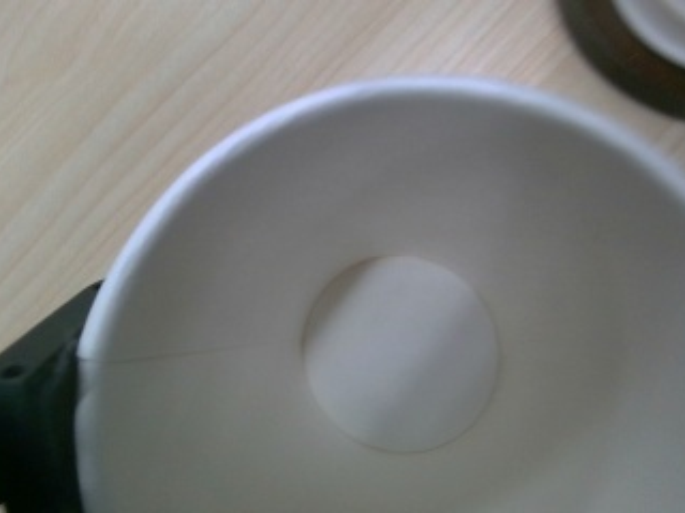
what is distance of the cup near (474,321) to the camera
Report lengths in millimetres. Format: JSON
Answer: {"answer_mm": 108}
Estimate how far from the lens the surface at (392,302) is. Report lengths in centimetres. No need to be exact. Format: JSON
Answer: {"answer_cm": 11}
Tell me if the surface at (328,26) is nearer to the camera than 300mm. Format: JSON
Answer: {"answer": true}
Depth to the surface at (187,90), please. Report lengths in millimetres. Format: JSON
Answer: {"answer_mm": 160}
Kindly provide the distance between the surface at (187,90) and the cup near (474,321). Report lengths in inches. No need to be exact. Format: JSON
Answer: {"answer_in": 5}
